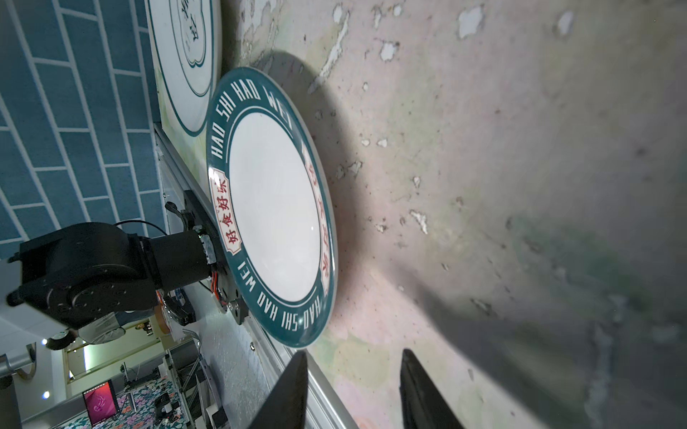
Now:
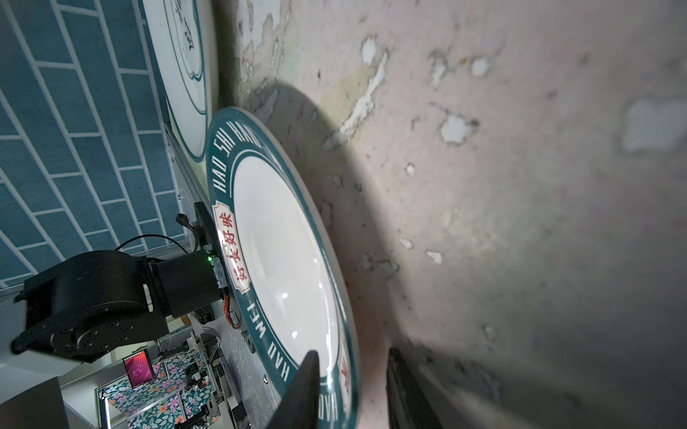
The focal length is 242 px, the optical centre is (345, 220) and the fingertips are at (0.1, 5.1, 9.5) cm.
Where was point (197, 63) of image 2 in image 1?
[200, 51]
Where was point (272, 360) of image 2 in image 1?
[261, 307]
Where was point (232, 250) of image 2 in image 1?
[224, 215]
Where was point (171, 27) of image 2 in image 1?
[175, 24]
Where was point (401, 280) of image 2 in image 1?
[363, 173]
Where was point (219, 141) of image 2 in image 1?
[221, 106]
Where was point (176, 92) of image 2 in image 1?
[175, 81]
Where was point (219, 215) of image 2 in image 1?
[214, 182]
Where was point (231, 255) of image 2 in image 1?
[223, 220]
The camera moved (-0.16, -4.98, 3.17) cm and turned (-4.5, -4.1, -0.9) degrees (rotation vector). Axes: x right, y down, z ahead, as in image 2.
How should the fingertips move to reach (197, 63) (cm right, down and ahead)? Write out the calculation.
Same point in image 1: (200, 51)
Lens distortion: small, but non-square pixels can throw off triangulation
Depth by eye ≈ 17.4 cm
Right of the camera ≈ -10.7 cm
Down from the camera ≈ -10.6 cm
Offset = (right, down, depth) − fingertips = (-10.7, -10.6, 17.4) − (0.1, 5.1, 9.5) = (-10.8, -15.7, 7.9) cm
Between the fingers? no
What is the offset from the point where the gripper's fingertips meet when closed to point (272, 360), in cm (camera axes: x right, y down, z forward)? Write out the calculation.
Same point in image 1: (261, 307)
Lens distortion: small
Without the rotation = (261, 307) rotated by (4.5, 4.1, 0.9) degrees = (281, 283)
Parallax in y = 283 − 360 = -77 px
Pixels from centre = 283 − 220 = 63 px
Depth = (focal length × move down − pixels from centre × move ahead) / parallax = (242 × (-4.98) − 63 × 3.17) / (-77) = (-1205.16 − 199.71) / (-77) = -1404.87 / (-77) = 18.2 cm
Right of the camera ≈ -5.6 cm
Down from the camera ≈ 9.8 cm
Offset = (right, down, depth) − fingertips = (-5.6, 9.8, 18.2) − (0.1, 5.1, 9.5) = (-5.7, 4.7, 8.7) cm
Between the fingers? no
